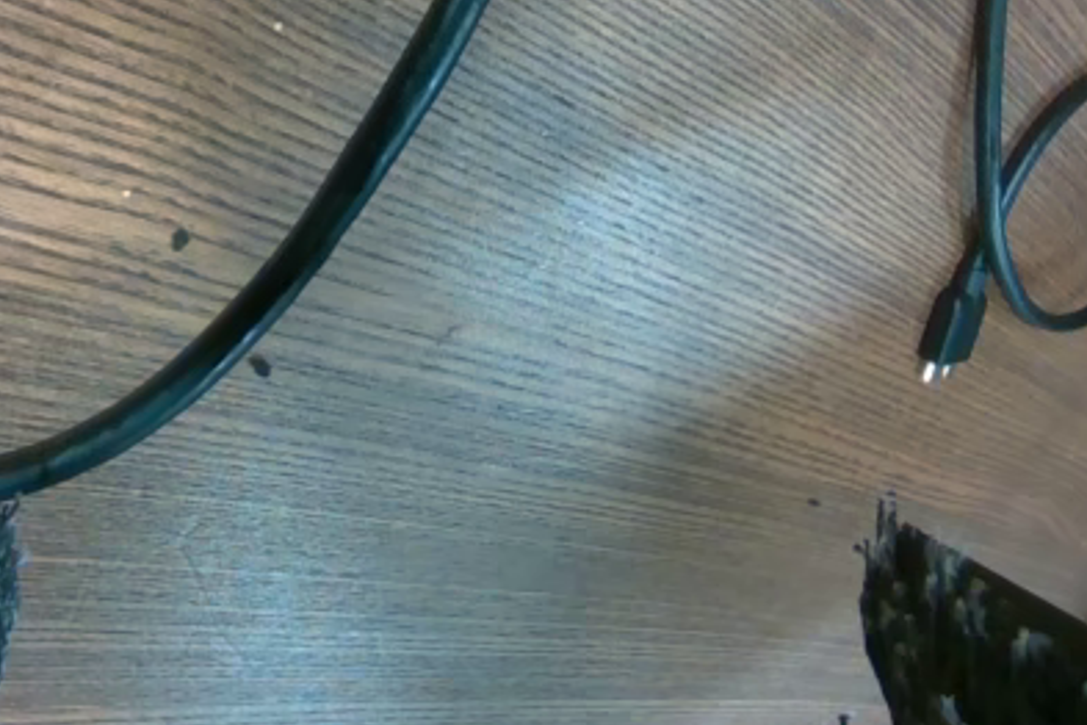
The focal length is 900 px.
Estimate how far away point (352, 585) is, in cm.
18.5
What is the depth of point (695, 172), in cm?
18.5
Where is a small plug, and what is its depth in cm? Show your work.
Position in the image: (955, 325)
Opposite edges: (934, 383), (976, 257)
Size in the image = sqrt((976 - 934)**2 + (383 - 257)**2) = 133 px
Actual size ~ 3.8 cm
Depth = focal length * actual size / size in the image = 900 * 3.8 / 133 = 25.7 cm
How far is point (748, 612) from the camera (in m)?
0.269
